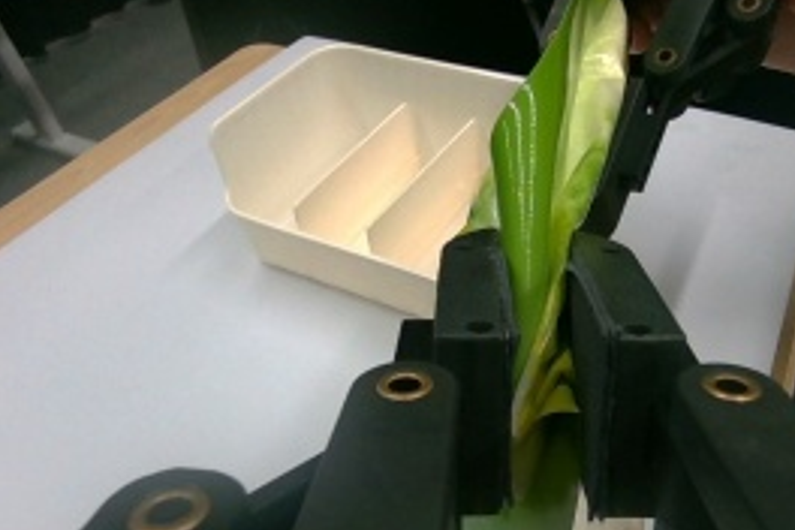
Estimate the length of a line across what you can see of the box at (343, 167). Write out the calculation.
Actual size ≈ 16.1 cm
Edges: (305, 276), (385, 52)
Apparent size = sqrt((385 - 305)^2 + (276 - 52)^2) = 238 px
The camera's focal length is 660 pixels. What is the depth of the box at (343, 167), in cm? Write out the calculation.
Distance = focal length * actual size / apparent size = 660 * 16.1 / 238 = 44.6 cm
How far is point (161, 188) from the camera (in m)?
0.50
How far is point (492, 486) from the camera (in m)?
0.09
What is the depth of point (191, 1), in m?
1.39
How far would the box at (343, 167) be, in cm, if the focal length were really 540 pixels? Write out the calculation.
Distance = focal length * actual size / apparent size = 540 * 16.1 / 238 = 36.5 cm
